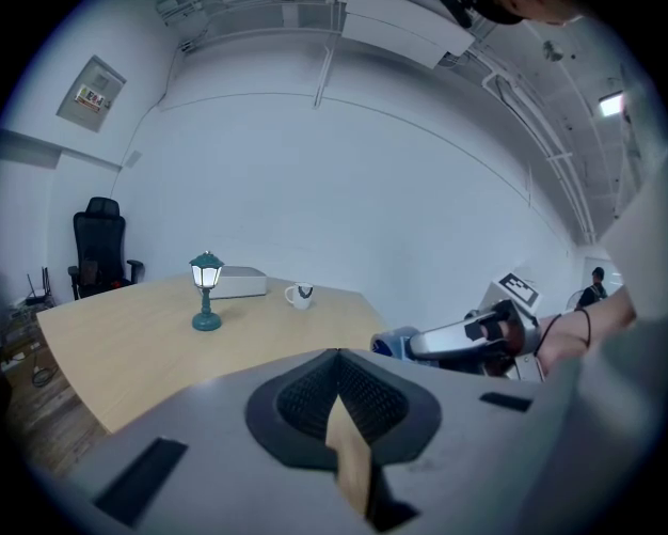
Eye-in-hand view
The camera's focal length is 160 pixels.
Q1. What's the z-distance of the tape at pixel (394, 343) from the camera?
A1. 0.160 meters

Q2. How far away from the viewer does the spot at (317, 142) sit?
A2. 0.923 meters

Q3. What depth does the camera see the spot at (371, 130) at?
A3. 0.935 meters

